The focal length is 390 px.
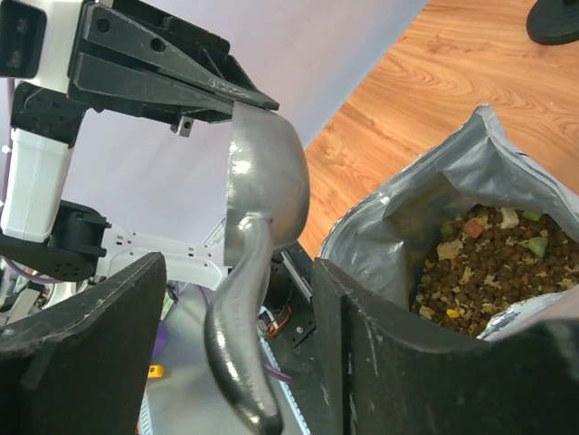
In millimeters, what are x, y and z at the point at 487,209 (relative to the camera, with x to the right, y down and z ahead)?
(173, -7, 357)

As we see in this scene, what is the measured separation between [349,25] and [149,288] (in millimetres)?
833

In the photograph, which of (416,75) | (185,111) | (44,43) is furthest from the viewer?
(416,75)

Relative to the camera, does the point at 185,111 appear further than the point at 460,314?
No

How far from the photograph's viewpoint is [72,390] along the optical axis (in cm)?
6.8

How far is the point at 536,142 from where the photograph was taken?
1.758ft

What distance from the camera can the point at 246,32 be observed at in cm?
73.8

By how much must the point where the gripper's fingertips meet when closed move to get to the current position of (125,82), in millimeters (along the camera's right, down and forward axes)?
(-82, -101, 83)

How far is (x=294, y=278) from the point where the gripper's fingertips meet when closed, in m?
0.567

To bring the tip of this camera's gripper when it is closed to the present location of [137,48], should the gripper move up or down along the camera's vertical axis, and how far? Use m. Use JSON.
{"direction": "up", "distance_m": 0.120}

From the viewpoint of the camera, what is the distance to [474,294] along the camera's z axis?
343mm

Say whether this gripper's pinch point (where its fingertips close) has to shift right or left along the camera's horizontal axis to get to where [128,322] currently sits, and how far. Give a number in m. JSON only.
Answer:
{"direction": "left", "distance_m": 0.022}

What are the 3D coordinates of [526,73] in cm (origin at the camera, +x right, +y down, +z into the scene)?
(34.0, -20.7, 58.9)

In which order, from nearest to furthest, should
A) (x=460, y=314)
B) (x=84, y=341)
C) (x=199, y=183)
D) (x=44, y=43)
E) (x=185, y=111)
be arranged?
(x=84, y=341) < (x=44, y=43) < (x=185, y=111) < (x=460, y=314) < (x=199, y=183)

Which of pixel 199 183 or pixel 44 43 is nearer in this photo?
pixel 44 43

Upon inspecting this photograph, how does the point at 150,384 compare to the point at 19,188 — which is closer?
the point at 19,188

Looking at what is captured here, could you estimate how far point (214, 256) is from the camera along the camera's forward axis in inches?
23.53

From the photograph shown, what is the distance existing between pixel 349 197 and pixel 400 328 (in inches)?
25.23

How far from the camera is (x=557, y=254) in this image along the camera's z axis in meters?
0.321

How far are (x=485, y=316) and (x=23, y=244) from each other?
0.500 meters

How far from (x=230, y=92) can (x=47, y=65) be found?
11.4 cm

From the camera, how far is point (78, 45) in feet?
0.725

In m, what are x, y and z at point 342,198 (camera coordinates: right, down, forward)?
(0.095, -0.036, 0.723)

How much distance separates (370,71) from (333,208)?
342 mm

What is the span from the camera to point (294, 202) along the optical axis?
177 mm

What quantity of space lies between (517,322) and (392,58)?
0.721m

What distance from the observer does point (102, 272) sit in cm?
51.1
